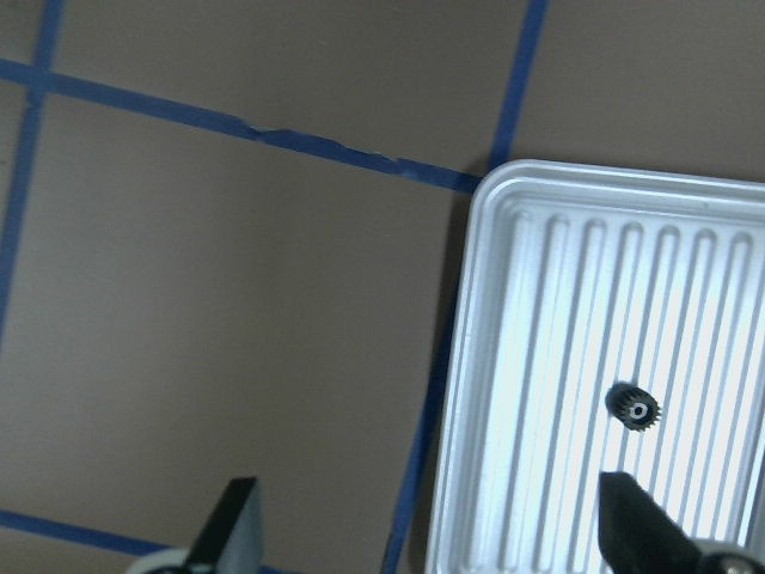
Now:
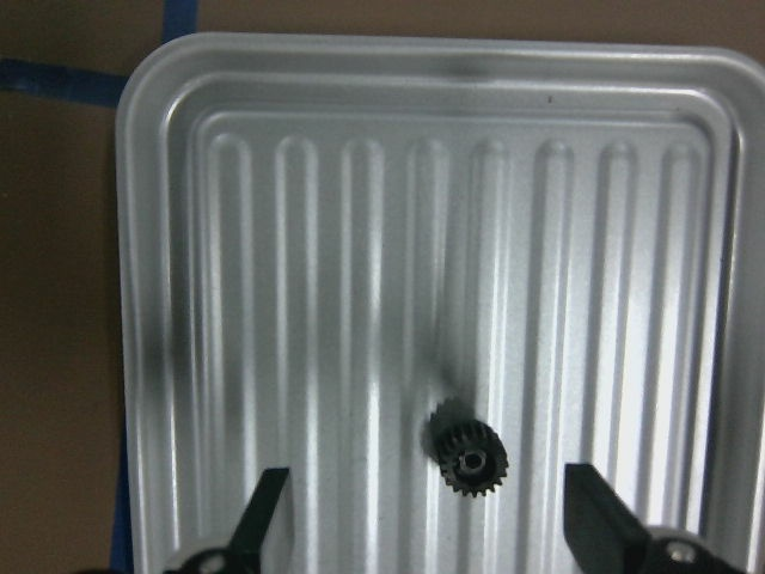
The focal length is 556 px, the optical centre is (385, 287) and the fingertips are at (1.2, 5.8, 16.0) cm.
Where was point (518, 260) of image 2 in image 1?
[676, 295]
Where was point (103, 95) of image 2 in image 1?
[450, 182]
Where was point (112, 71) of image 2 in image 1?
[459, 169]
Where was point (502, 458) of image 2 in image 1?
[657, 410]
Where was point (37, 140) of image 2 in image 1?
[411, 205]
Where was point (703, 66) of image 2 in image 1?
out of view
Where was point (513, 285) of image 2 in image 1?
[671, 309]
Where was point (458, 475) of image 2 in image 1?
[630, 417]
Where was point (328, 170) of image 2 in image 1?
[577, 236]
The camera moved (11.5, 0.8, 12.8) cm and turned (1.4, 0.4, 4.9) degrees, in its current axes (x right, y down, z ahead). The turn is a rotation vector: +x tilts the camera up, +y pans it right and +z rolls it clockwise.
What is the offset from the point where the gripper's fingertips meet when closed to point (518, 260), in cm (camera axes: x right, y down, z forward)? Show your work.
In image 1: (676, 295)
Lens distortion: small
With the camera's turn undone = (676, 295) rotated by (-1.4, -0.4, -4.9) degrees = (671, 284)
Disparity in x = 671 - 518 = 153 px
Pixels from centre = 671 - 385 = 286 px
Depth = (focal length * move right - pixels from centre * move ahead) / disparity = (556 * 11.5 - 286 * 12.8) / 153 = (6394 - 3660.8) / 153 = 2733.2 / 153 = 17.9 cm
Right of the camera = (x - centre x) * depth / focal length = (518 - 385) * 17.9 / 556 = 4.3 cm
Down from the camera = (y - centre y) * depth / focal length = (260 - 287) * 17.9 / 556 = -0.9 cm
Offset = (right, down, depth) - fingertips = (4.3, -0.9, 17.9) - (1.2, 5.8, 16.0) = (3.1, -6.7, 1.9) cm
Between the fingers? no
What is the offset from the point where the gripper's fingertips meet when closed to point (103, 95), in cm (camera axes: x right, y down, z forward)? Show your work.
In image 1: (450, 182)
Lens distortion: small
With the camera's turn undone = (450, 182) rotated by (-1.4, -0.4, -4.9) degrees = (437, 191)
Disparity in x = 437 - 103 = 334 px
Pixels from centre = 437 - 385 = 52 px
Depth = (focal length * move right - pixels from centre * move ahead) / disparity = (556 * 11.5 - 52 * 12.8) / 334 = (6394 - 665.6) / 334 = 5728.4 / 334 = 17.2 cm
Right of the camera = (x - centre x) * depth / focal length = (103 - 385) * 17.2 / 556 = -8.7 cm
Down from the camera = (y - centre y) * depth / focal length = (95 - 287) * 17.2 / 556 = -5.9 cm
Offset = (right, down, depth) - fingertips = (-8.7, -5.9, 17.2) - (1.2, 5.8, 16.0) = (-9.9, -11.7, 1.2) cm
Between the fingers? no
